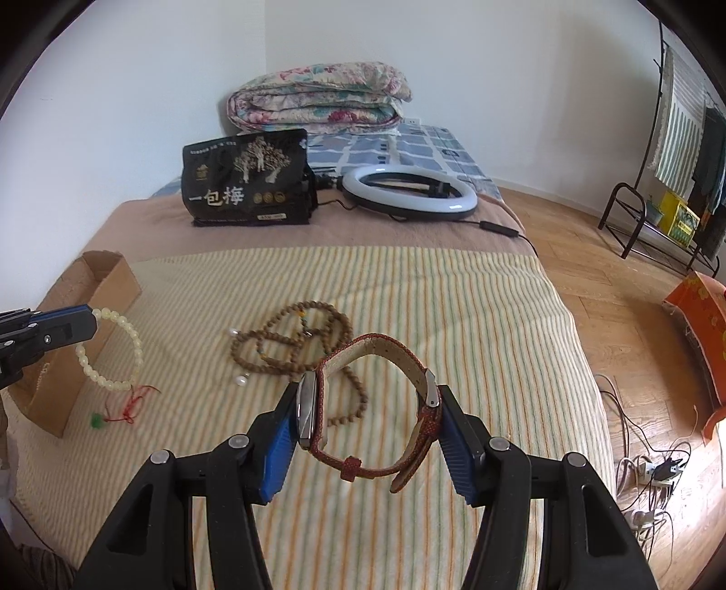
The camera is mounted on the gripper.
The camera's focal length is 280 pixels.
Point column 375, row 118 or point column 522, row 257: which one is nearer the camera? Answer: point column 522, row 257
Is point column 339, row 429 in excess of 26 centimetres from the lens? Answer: no
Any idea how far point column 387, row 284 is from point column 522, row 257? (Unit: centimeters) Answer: 21.5 centimetres
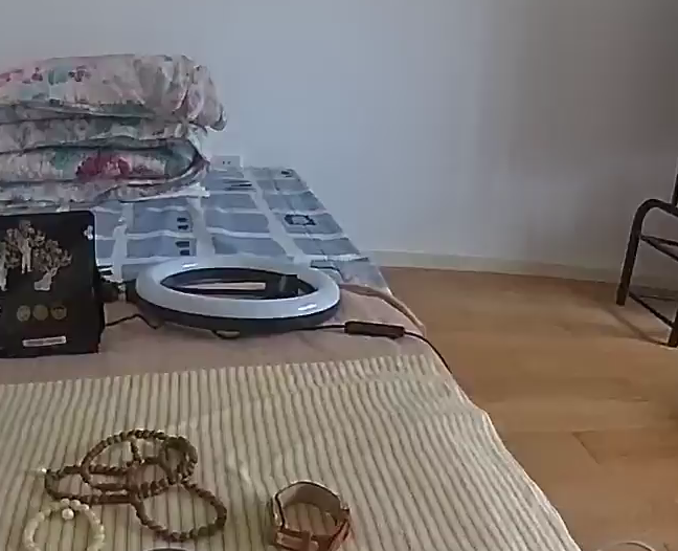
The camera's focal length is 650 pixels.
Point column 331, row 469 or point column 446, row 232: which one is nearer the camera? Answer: point column 331, row 469
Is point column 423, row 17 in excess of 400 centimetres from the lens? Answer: no
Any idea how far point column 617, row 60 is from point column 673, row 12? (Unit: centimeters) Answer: 33.2 centimetres
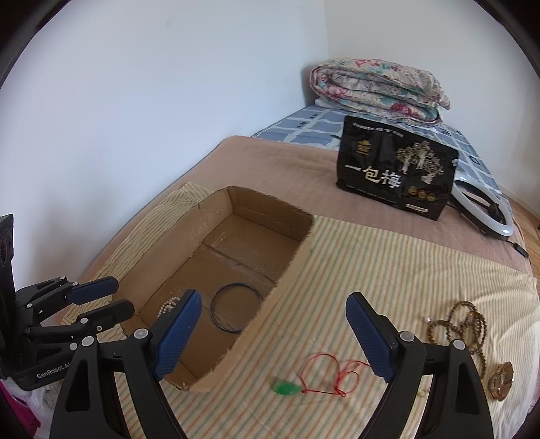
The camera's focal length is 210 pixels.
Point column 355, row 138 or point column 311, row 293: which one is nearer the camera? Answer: point column 311, row 293
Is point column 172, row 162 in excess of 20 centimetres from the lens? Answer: yes
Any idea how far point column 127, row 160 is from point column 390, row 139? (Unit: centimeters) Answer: 54.4 centimetres
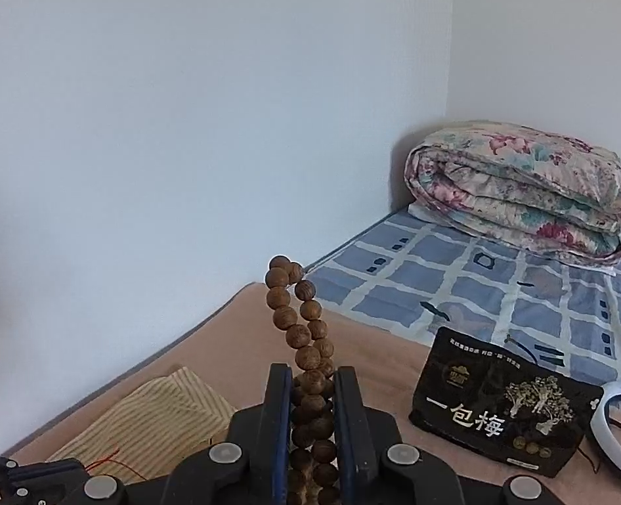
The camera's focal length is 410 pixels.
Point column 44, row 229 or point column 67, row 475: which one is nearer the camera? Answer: point column 67, row 475
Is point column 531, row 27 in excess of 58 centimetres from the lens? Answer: yes
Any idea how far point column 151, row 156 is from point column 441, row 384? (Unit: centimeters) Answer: 49.2 centimetres
